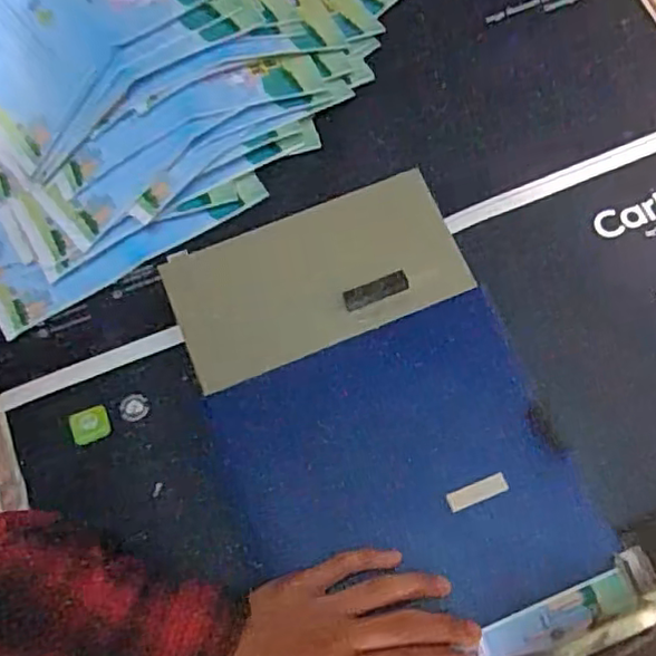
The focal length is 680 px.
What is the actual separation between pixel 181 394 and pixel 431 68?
33.7 centimetres

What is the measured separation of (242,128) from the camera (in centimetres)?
55.2

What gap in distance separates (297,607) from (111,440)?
0.634 ft

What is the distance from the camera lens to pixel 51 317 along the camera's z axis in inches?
21.13

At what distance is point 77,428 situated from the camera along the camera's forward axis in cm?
49.6

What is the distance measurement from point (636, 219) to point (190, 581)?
412mm

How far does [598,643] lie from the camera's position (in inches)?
10.01

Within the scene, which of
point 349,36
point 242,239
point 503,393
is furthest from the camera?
point 349,36

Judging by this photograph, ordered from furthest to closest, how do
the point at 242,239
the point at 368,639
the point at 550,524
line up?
the point at 242,239 > the point at 550,524 > the point at 368,639

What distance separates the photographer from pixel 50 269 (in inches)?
21.41

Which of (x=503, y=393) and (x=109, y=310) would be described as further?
(x=109, y=310)

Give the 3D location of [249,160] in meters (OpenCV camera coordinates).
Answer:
(-0.057, -0.123, 0.556)

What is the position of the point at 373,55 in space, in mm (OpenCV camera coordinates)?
(41, -220, 605)

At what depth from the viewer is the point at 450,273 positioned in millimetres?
482

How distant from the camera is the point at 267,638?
0.362m

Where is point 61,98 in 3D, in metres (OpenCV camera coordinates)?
(-0.193, -0.163, 0.557)

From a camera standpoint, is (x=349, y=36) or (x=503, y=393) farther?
(x=349, y=36)

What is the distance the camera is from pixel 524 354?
0.466 metres

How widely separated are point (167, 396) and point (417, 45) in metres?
0.359

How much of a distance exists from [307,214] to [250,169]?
0.246 ft

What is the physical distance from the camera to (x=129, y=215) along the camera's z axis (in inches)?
21.03

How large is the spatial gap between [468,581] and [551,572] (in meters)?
0.052

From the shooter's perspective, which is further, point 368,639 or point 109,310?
point 109,310
